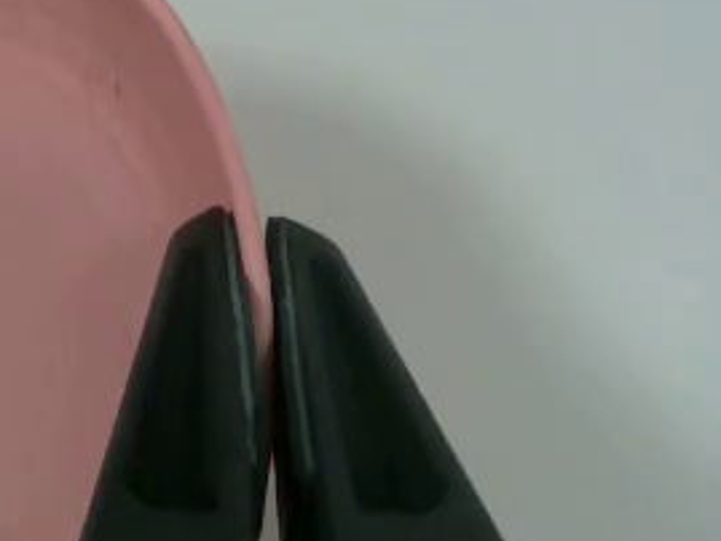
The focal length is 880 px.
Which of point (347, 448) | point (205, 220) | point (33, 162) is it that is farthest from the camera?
point (33, 162)

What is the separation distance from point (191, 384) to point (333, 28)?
0.185 m

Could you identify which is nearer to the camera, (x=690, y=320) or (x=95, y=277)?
(x=95, y=277)

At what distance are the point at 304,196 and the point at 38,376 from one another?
0.104 meters

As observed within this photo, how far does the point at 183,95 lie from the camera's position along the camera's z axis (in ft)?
0.427

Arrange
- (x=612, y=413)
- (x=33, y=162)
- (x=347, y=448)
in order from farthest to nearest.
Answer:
(x=612, y=413) > (x=33, y=162) > (x=347, y=448)

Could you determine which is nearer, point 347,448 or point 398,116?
point 347,448

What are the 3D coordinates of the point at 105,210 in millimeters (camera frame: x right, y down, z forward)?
(-44, -11, 147)

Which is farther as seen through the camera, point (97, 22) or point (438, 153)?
point (438, 153)

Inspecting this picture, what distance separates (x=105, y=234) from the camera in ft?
0.480

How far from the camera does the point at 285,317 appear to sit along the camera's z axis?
0.108 metres

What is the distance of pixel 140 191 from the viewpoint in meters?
0.143

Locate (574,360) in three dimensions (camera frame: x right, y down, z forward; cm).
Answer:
(4.9, 2.1, 22.3)

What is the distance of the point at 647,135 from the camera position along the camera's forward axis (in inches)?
9.85

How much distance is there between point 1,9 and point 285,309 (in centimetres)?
9.1

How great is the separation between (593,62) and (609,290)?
0.225ft

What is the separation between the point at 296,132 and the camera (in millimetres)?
245

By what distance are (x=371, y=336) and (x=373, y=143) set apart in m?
0.146

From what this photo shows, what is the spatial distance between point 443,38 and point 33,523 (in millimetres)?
178

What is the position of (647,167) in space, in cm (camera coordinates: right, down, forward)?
(7.2, -2.7, 24.6)

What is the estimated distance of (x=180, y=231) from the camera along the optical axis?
118 mm

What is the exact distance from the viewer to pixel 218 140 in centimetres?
12.1

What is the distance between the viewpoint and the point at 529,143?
0.812 ft
